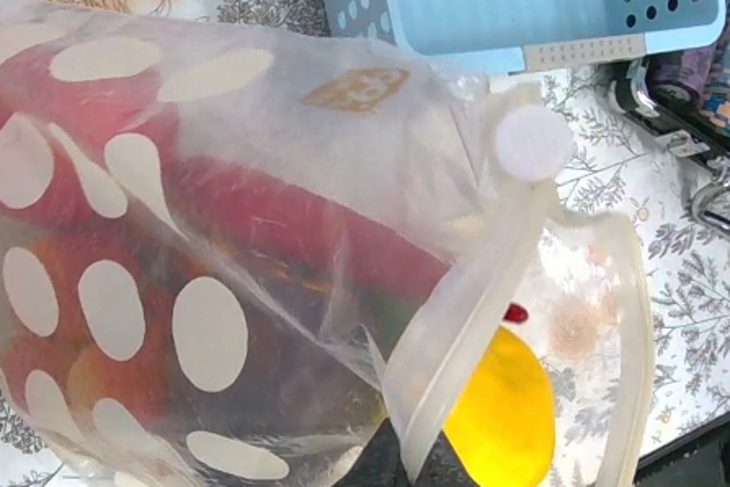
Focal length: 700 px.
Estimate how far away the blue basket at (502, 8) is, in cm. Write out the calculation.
Real size ≈ 21.7 cm
Edges: (327, 8), (724, 8)
Size in pixels = 724 - 327 = 397 px
Depth = focal length * real size / size in pixels = 700 * 21.7 / 397 = 38.3 cm
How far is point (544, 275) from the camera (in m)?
0.45
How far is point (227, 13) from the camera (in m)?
0.34
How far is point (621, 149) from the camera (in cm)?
46.8
